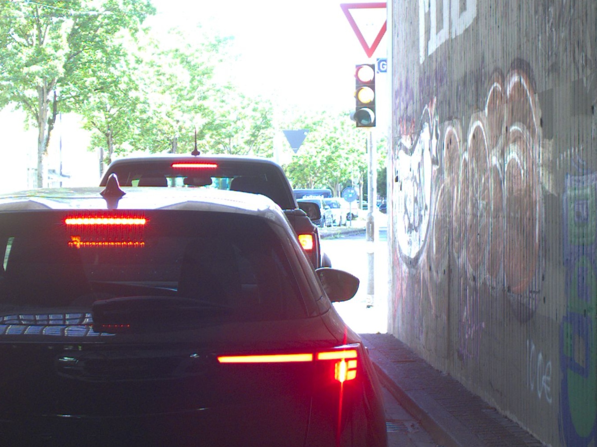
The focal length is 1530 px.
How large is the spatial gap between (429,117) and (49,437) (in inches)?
383

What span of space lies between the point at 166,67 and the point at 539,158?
6092 cm

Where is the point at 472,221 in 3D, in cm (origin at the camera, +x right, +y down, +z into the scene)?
(130, -2, 1144)

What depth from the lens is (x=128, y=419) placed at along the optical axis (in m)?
4.31

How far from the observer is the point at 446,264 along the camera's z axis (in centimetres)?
1275

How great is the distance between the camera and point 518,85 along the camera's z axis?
9714 mm

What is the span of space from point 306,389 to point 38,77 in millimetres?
50394

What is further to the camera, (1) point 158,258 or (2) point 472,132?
(2) point 472,132

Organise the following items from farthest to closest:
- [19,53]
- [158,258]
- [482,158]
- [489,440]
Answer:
[19,53]
[482,158]
[489,440]
[158,258]

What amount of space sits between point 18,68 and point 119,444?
5055cm

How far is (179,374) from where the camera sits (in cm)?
436

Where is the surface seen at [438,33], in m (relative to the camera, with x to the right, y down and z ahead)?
(1.20, -1.62, 13.21)

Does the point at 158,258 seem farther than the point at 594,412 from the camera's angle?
No

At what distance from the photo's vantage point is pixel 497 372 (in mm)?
10393

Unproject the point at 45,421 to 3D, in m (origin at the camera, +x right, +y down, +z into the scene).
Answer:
(-0.71, 0.55, 4.27)

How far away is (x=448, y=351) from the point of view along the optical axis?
12.6 meters

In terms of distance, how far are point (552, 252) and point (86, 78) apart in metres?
52.4

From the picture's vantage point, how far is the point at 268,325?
14.5ft

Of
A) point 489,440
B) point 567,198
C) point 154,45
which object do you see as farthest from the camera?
point 154,45

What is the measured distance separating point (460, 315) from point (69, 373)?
26.2 ft

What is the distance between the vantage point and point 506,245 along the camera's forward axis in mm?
10079

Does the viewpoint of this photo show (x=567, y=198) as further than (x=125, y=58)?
No

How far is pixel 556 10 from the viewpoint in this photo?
28.3ft
